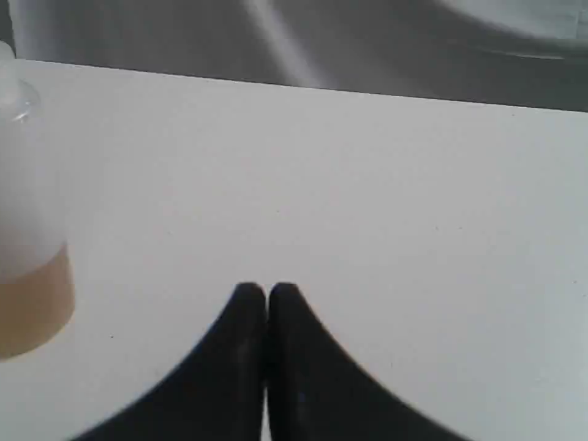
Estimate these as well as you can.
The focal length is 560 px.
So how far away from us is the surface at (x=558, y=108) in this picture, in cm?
Around 132.3 centimeters.
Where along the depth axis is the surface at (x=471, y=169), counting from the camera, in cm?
Around 53.9 centimeters.
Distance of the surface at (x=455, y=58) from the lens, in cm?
Around 127.1 centimeters.
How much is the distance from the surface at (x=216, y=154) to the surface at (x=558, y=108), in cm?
Around 106.9 centimeters.
